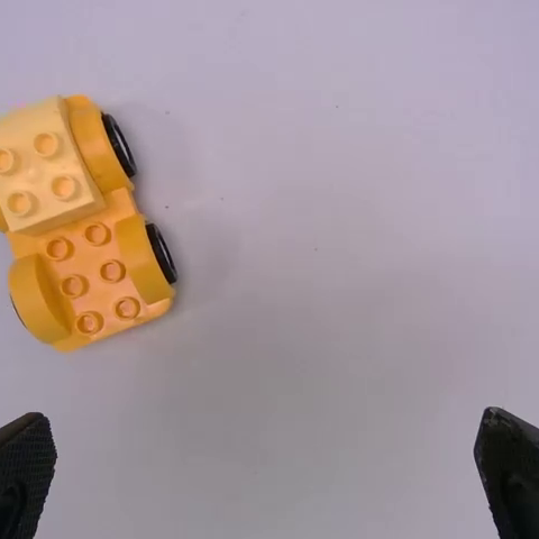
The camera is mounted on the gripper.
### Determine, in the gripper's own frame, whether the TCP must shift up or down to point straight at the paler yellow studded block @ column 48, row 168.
up

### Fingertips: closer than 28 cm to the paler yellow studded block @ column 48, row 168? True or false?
true

